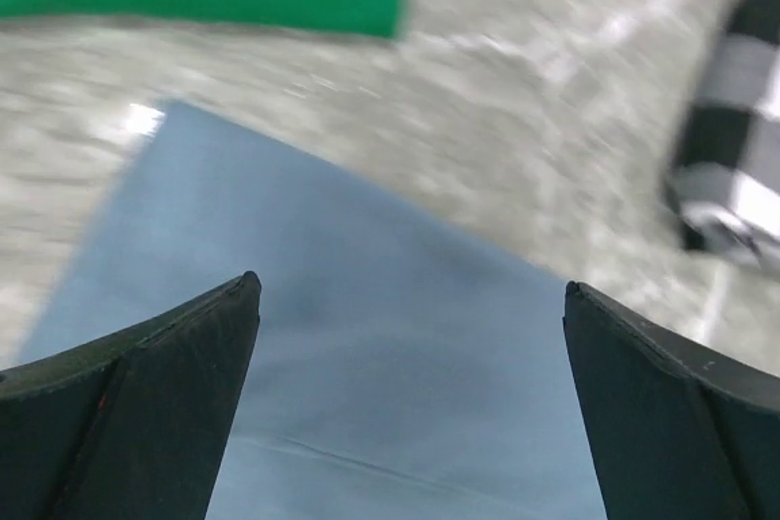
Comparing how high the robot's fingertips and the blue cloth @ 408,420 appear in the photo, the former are higher.
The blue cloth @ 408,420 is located 5 inches from the end effector's fingertips.
